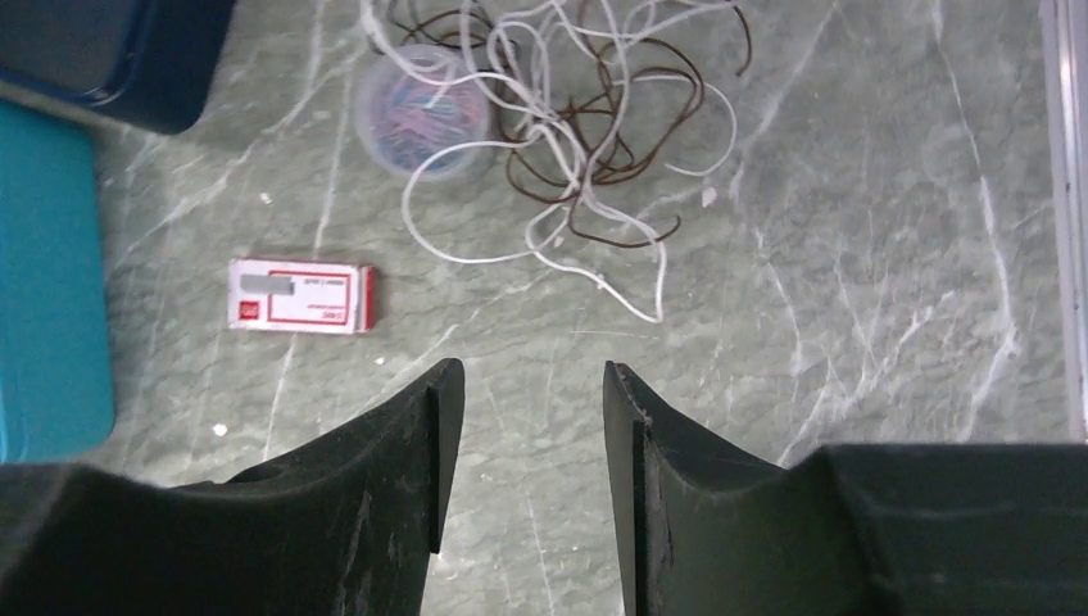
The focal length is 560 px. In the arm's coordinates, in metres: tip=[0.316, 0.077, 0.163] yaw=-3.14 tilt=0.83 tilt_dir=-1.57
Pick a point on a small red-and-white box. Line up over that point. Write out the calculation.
Small red-and-white box: pixel (289, 295)
Spot straight below the gripper: (544, 327)
Offset right in the image ≈ -0.133 m
Offset up in the image ≈ 0.017 m
Image right, in the arm's axes = (cos(yaw), sin(yaw)) = (cos(-3.14), sin(-3.14)) = (-1.000, -0.002)
Image up, in the arm's axes = (-sin(yaw), cos(yaw)) = (0.002, -1.000)
Move = offset right × image right + offset up × image up = -0.133 × (-1.000, -0.002) + 0.017 × (0.002, -1.000) = (0.133, -0.017) m
Goal = tip + move = (0.316, 0.077) + (0.133, -0.017) = (0.449, 0.060) m
Distance to move = √(0.133² + (-0.017)²) = 0.134 m
Lined up to begin with (within 0.02 m)? 0.134 ≥ 0.02, so no
